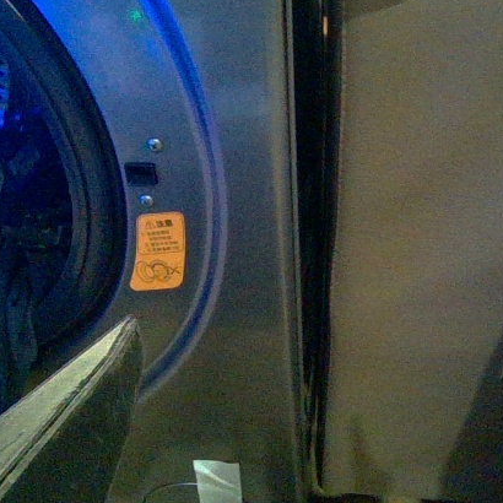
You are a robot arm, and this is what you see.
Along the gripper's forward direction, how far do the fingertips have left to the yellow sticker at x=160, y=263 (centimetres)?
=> 18.8
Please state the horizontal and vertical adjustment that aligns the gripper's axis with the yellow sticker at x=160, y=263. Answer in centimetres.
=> left by 9.6, then down by 12.0
